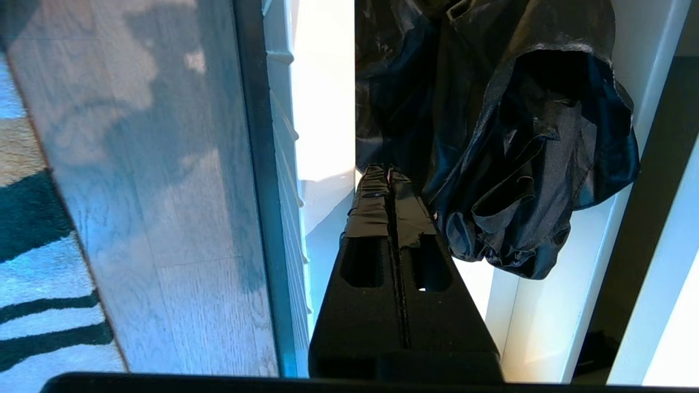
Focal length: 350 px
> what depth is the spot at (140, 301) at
0.555 m.
